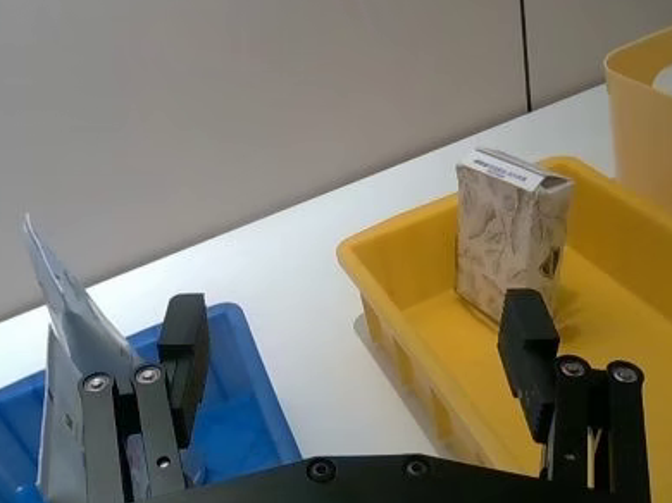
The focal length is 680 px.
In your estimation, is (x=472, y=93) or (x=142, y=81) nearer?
(x=142, y=81)

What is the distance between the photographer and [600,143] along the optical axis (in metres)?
0.65

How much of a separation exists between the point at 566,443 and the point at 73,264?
0.49m

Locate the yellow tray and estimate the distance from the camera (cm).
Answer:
[423,367], 34.2 cm

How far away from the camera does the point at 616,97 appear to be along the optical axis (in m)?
0.47

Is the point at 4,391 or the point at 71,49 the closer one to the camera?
the point at 4,391

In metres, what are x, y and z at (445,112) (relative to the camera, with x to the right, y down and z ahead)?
(0.109, -0.138, 0.672)

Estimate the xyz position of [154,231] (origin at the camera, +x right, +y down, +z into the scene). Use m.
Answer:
(-0.156, -0.017, 0.581)

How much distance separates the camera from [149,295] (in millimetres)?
558

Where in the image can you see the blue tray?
[261, 407]

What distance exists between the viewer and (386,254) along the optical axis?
17.62 inches

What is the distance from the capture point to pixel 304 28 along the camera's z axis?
0.56 meters

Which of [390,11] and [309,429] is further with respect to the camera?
[390,11]

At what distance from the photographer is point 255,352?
0.38m

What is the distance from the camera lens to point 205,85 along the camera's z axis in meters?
0.55

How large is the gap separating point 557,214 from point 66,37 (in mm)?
359

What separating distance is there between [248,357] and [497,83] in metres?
0.44

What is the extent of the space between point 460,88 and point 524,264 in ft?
1.06

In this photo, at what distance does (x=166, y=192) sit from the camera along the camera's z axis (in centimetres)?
57.0
